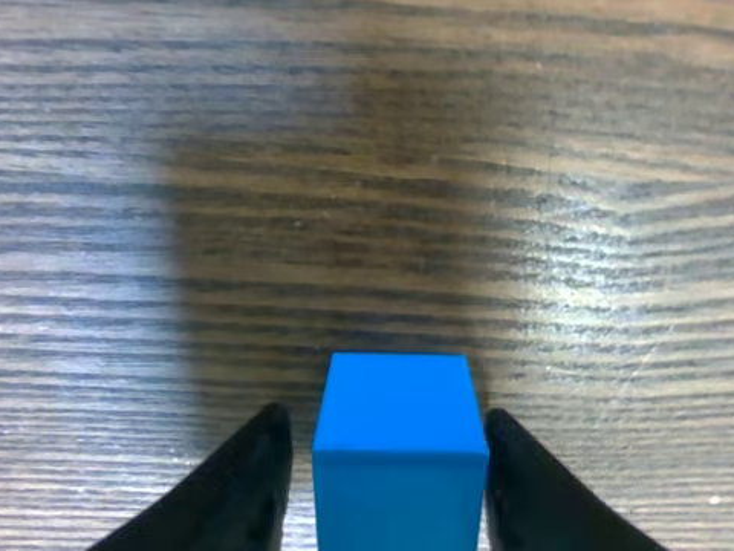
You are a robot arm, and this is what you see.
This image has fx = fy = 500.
**Question:** Please tell me the depth of the blue cube located at <399, 449> as seen from the camera. Report lengths in centimetres.
**Answer:** It's 7.1 cm away.

**Question:** Quick check: how far is the spot at <456, 323> from the blue cube located at <399, 449>? Report lengths in centimetres.
**Answer:** That's roughly 2.9 cm.

**Question:** From the camera, how far is the spot at <529, 366>? Report lengths in centimetres.
**Answer:** It's roughly 9.5 cm from the lens.

**Question:** the depth at the spot at <609, 52>? Report lengths in centimetres.
**Answer:** It's about 7.6 cm away.

